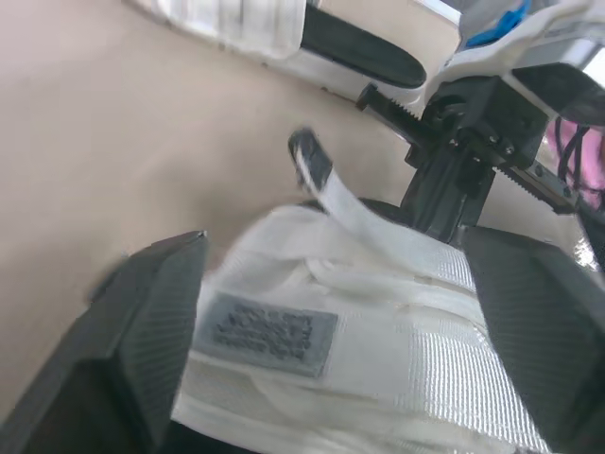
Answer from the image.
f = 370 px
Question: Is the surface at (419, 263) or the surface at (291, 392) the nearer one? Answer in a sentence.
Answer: That's the surface at (291, 392).

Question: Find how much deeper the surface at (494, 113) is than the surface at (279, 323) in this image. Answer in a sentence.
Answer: It's 5.3 centimeters deeper.

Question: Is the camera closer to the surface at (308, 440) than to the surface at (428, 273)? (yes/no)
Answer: Yes

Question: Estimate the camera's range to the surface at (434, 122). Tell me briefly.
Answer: Looks like 19.5 centimeters.

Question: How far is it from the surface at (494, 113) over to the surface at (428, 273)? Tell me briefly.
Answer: Roughly 8.6 centimeters in a straight line.

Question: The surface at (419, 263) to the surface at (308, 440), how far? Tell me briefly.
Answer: Around 6.7 centimeters, point to point.

